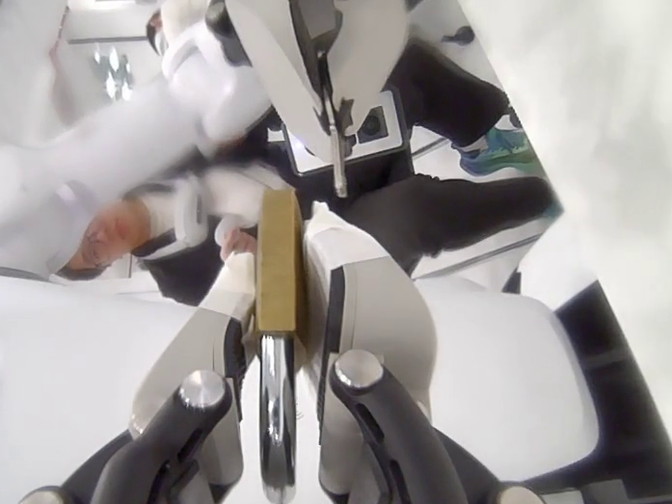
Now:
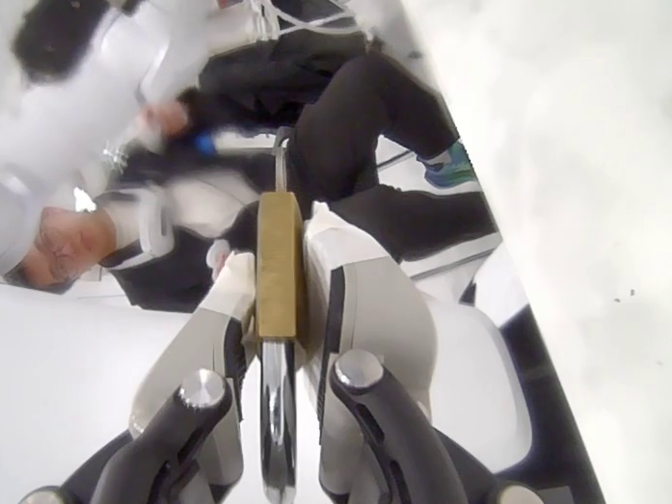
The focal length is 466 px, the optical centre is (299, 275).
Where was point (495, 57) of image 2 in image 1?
[558, 38]
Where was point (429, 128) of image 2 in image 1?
[467, 114]
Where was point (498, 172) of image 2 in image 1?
[566, 154]
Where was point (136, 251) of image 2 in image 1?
[170, 239]
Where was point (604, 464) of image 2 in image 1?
out of view
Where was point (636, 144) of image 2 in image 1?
out of view
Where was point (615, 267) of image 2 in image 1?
out of view
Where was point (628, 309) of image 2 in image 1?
out of view
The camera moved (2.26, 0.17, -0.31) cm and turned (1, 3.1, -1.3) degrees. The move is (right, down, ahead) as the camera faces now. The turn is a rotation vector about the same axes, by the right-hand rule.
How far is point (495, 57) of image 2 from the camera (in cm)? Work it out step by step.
Same point in image 1: (558, 38)
Lens distortion: too large to triangulate
Depth by eye ≈ 29.9 cm
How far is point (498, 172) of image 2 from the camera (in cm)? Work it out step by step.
Same point in image 1: (566, 154)
Lens distortion: small
With the camera's turn undone = (566, 154) rotated by (-1, -3.1, 1.3) degrees = (535, 172)
Disparity in x = 535 - 498 = 37 px
Pixels from centre = 535 - 299 = 236 px
Depth = (focal length × move right - pixels from centre × move ahead) / disparity = (466 × 2.26 - 236 × (-0.31)) / 37 = (1053.16 - (-73.16)) / 37 = 1126.32 / 37 = 30.4 cm
